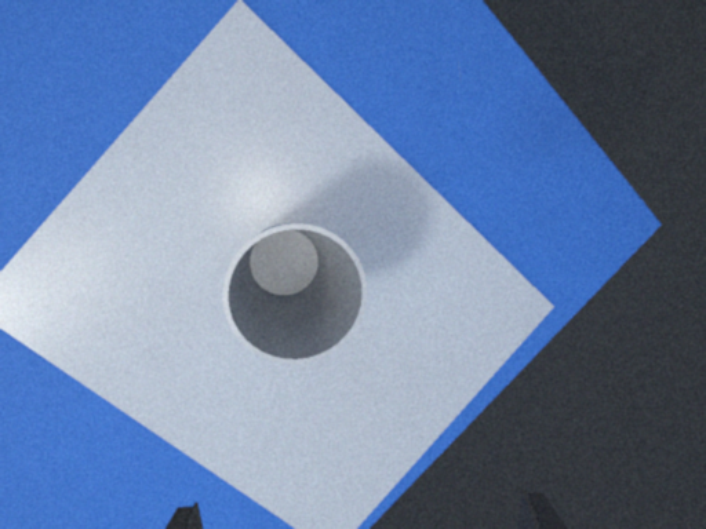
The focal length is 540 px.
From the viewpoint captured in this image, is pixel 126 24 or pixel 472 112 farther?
pixel 472 112

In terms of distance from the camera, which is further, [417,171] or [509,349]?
[509,349]

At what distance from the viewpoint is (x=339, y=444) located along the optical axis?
0.454m

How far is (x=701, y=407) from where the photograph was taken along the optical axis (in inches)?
55.02

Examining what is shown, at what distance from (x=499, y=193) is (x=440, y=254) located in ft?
0.228

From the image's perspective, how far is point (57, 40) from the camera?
0.365 metres

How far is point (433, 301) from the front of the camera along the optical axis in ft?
1.465

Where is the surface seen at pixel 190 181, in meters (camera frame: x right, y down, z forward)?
(-0.118, -0.061, 0.394)

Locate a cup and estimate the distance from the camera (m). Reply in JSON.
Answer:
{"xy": [294, 294], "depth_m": 0.418}

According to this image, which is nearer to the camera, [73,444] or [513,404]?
[73,444]

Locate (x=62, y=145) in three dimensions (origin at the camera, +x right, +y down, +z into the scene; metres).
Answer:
(-0.201, -0.083, 0.377)

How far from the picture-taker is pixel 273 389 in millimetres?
434

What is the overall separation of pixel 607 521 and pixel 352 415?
1281mm

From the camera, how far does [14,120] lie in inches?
14.50

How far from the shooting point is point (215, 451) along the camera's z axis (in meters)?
0.435

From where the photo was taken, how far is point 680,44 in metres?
1.208

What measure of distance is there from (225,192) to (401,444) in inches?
10.08

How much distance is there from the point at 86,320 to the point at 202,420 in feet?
0.382
